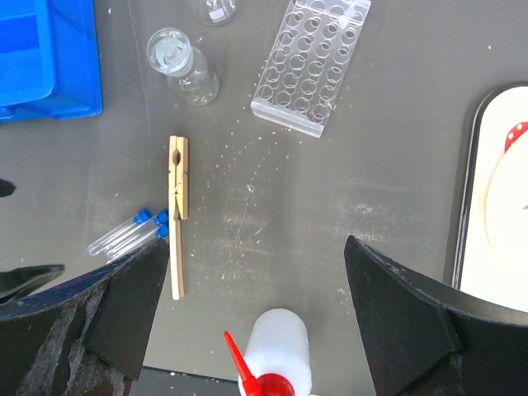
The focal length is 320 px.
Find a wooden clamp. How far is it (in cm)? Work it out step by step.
Pixel: (178, 144)
Endpoints: (178, 137), (178, 299)
Size in pixels = 299 − 137 = 162 px
Actual size ≈ 17.5 cm
Distance = focal length × actual size / size in pixels = 320 × 17.5 / 162 = 34.6 cm
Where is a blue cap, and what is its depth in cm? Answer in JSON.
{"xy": [162, 228], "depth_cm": 35.4}
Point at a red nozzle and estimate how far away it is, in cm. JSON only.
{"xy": [250, 384], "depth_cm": 21.3}
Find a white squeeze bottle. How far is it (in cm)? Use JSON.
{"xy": [274, 367], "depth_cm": 24.1}
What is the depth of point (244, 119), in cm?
35.4
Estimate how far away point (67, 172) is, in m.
0.374
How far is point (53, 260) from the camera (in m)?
0.377
